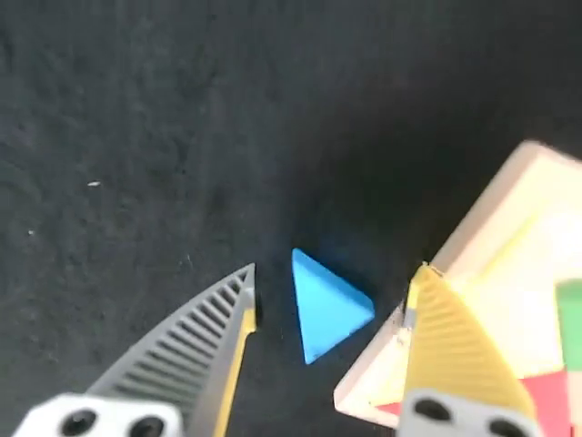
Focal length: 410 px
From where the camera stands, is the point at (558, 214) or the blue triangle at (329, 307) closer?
The point at (558, 214)
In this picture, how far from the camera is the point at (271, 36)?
3.8 inches
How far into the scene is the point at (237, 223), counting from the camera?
4.9 inches
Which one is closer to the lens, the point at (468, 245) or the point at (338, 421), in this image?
The point at (468, 245)
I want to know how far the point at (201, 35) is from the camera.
3.8 inches
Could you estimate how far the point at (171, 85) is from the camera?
4.1 inches
